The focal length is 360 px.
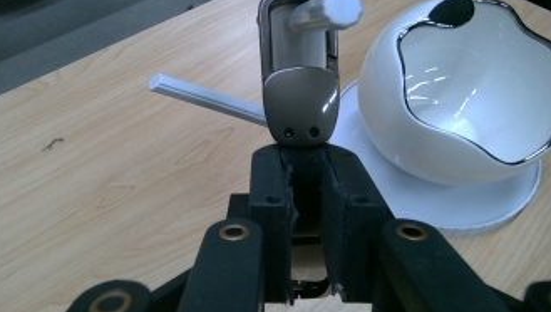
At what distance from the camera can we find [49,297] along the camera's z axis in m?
0.25

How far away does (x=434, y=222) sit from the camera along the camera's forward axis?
26.1cm

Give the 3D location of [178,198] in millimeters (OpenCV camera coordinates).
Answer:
(-78, 34, 290)

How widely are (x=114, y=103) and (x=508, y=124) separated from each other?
1.124 ft

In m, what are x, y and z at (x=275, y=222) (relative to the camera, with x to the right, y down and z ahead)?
(0.000, 0.015, 0.080)

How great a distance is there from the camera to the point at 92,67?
0.38 m

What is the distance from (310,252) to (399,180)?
18.8cm

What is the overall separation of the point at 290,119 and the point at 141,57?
33.1 centimetres

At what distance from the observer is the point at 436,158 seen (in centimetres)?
23.0

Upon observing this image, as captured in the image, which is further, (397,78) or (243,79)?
(243,79)

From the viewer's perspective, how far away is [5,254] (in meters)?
0.26

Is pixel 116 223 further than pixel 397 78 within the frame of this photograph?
Yes

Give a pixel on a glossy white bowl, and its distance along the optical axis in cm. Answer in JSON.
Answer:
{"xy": [466, 111], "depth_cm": 30.4}

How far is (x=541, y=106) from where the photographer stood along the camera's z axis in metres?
0.26

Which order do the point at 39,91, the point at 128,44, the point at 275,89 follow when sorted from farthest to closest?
the point at 128,44 > the point at 39,91 > the point at 275,89

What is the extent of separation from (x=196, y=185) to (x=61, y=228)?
0.356ft

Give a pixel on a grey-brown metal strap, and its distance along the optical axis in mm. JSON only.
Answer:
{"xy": [295, 93], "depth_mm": 108}

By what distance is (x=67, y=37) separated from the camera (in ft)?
4.76

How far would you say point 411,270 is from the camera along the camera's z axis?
0.204ft
